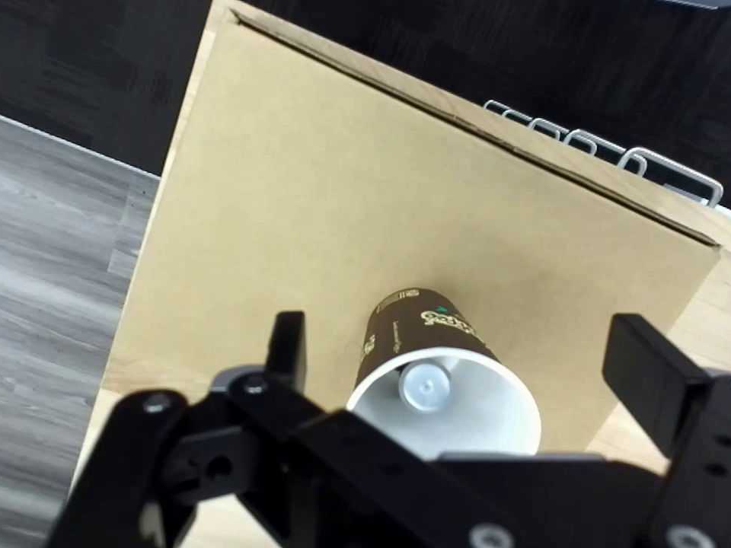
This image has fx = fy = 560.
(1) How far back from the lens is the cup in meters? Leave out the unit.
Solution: 0.271
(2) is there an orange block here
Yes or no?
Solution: No
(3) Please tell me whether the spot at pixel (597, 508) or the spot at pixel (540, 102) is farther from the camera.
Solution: spot at pixel (540, 102)
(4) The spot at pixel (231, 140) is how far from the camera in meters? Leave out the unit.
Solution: 0.307
